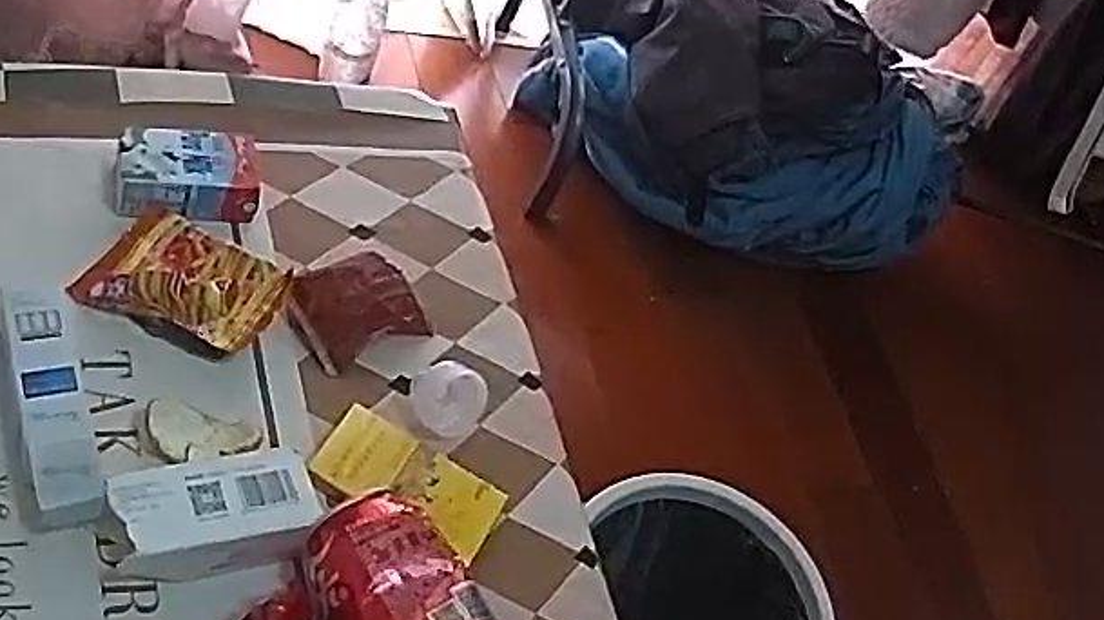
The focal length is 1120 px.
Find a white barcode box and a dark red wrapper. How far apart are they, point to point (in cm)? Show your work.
White barcode box: at (211, 517), depth ≈ 52.8 cm
Dark red wrapper: at (359, 309), depth ≈ 64.9 cm
Difference across the image ≈ 12.7 cm
Depth difference = 64.9 - 52.8 = 12.1 cm
Total distance = √(difference across the image² + depth difference²) = √(12.7² + 12.1²) = 17.5 cm
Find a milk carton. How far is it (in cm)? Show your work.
Location: (187, 173)
Edge pixels: (114, 166), (258, 185)
Size in pixels = √((258 - 114)² + (185 - 166)²) = 145 px
True size ≈ 8.8 cm
Distance from the camera = focal length × true size / size in pixels = 1120 × 8.8 / 145 = 68.0 cm
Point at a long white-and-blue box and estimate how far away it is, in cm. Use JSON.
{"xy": [48, 408], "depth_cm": 53.7}
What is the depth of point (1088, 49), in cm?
120.1
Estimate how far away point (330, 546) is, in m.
0.52
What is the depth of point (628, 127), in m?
1.35
